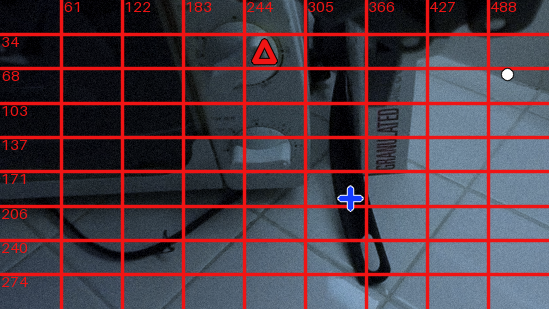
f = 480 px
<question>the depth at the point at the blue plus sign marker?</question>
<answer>Its depth is about 12.7 inches.</answer>
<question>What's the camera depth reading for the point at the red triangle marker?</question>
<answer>I'd say 9.5 inches.</answer>
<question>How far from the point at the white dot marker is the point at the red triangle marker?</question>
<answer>I get 11.0 inches.</answer>
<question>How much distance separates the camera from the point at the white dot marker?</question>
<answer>16.4 inches or so.</answer>
